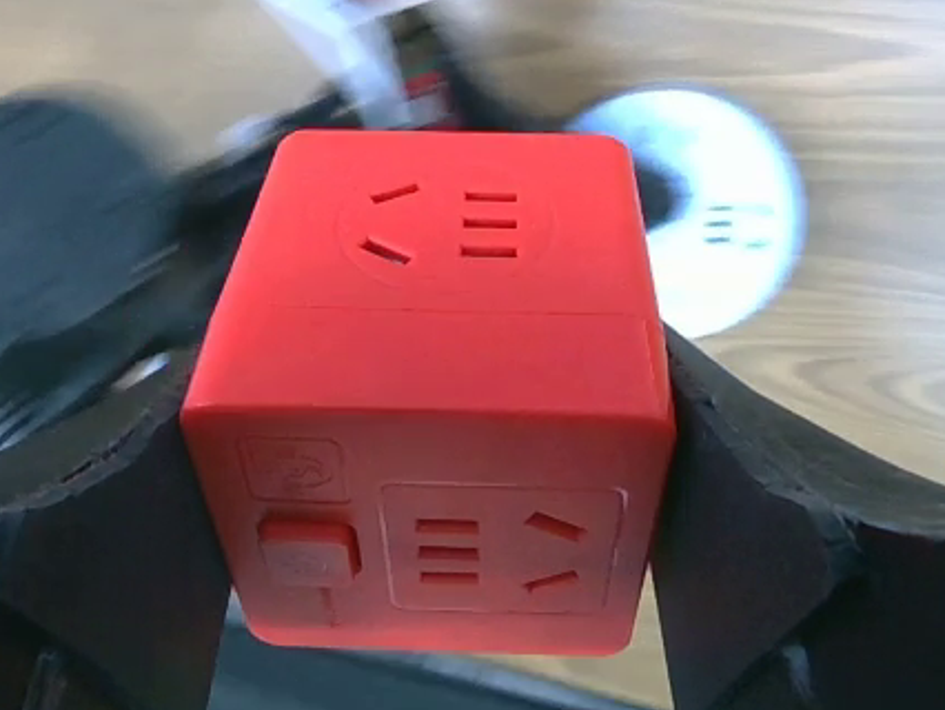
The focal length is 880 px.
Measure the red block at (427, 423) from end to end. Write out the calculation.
True size ≈ 7.9 cm
Endpoints: (421, 649), (436, 135)
Size in the image = sqrt((436 - 421)^2 + (649 - 135)^2) = 514 px
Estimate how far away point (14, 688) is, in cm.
6.9
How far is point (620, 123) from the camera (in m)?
0.36
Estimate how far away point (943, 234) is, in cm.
34.1
